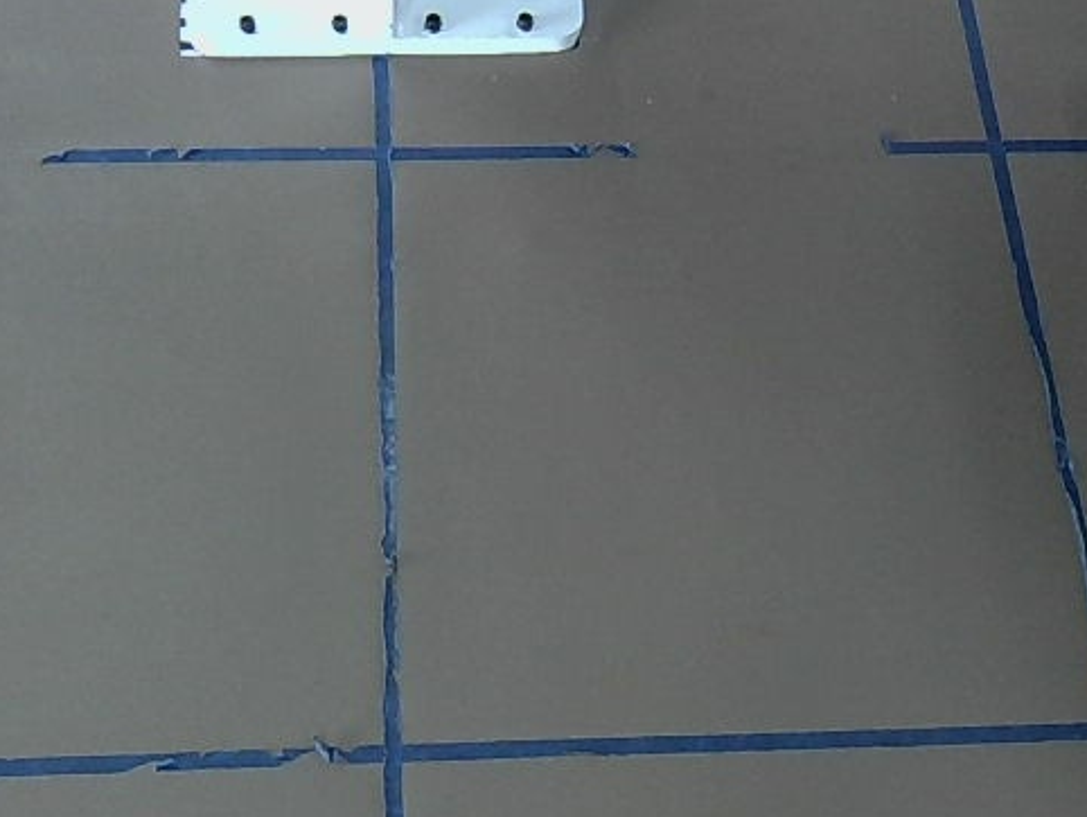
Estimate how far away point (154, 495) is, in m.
0.891
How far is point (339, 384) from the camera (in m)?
0.926
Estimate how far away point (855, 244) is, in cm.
98.3
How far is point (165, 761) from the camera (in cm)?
82.7
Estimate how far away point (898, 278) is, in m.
0.974
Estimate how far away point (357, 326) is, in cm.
94.3
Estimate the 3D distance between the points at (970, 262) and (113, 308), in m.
0.533
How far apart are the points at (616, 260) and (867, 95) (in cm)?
21.7
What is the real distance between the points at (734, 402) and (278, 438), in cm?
27.2
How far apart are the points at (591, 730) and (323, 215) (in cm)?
37.0
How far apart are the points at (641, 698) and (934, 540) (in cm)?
20.3
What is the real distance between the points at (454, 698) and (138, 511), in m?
0.212
